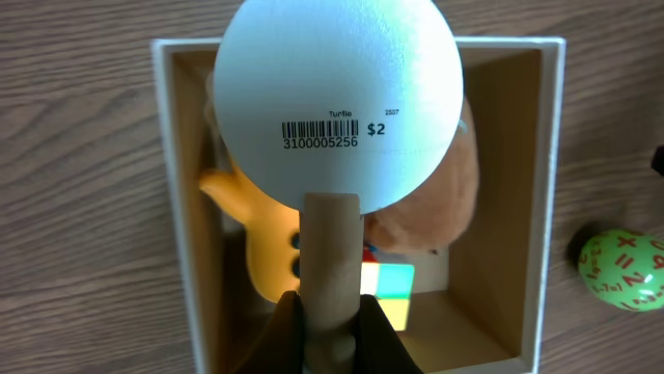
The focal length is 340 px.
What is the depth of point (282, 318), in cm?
7.6
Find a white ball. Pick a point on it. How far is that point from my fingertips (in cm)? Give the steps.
Where the fingertips would meet: pixel (329, 307), depth: about 9.5 cm
White ball: pixel (337, 99), depth: about 7.1 cm
Forward = object depth - fingertip depth = 7.1 - 9.5 = -2.4 cm
Right of the fingertips: about 0.2 cm
Down from the fingertips: about -5.2 cm
Straight-line distance = sqrt(forward^2 + right^2 + down^2) = sqrt((-2.4)^2 + 0.2^2 + (-5.2)^2) = 5.7 cm
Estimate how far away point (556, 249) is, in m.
0.31
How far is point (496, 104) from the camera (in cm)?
20.5
